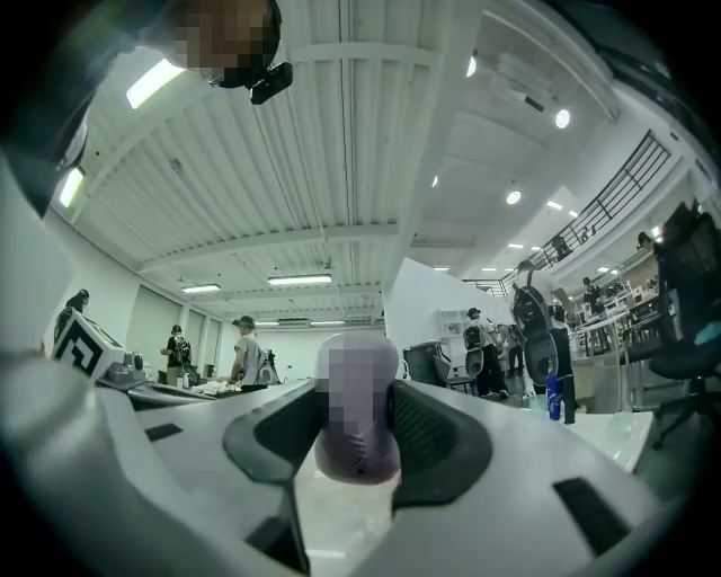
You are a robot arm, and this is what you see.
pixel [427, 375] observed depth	8 feet
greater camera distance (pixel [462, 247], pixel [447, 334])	pixel [462, 247]
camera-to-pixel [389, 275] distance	10 feet
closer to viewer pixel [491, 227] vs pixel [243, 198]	pixel [243, 198]
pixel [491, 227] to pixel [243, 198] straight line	25 feet
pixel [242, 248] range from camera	7 feet
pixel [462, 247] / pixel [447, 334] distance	17 feet
